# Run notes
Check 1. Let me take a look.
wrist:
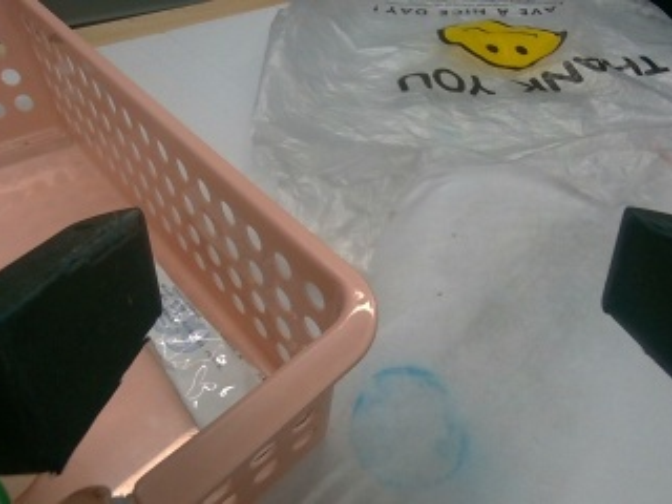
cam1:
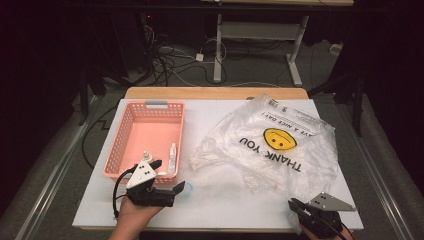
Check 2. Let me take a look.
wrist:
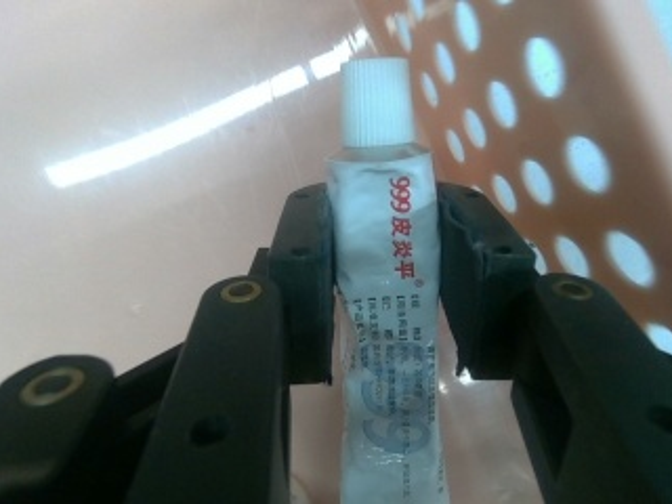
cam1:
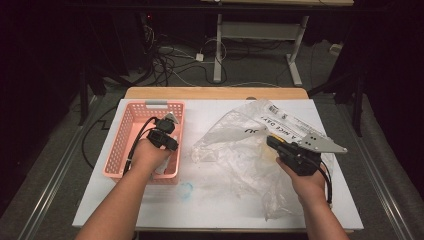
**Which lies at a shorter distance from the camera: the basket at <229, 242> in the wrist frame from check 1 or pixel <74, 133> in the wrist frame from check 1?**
The basket at <229, 242> in the wrist frame from check 1

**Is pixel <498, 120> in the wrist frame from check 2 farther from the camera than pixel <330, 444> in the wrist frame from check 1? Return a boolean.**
False

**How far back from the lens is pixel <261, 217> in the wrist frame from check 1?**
~13.5 cm

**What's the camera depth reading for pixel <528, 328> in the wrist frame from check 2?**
~7.4 cm

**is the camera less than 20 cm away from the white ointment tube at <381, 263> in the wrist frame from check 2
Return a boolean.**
True

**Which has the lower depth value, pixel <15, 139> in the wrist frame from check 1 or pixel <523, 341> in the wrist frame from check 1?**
Pixel <523, 341> in the wrist frame from check 1

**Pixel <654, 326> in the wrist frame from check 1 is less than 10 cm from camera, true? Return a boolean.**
True

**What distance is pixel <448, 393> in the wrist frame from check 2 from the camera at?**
~13.3 cm

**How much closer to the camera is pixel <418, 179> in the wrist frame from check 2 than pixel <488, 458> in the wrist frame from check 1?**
8.3 cm

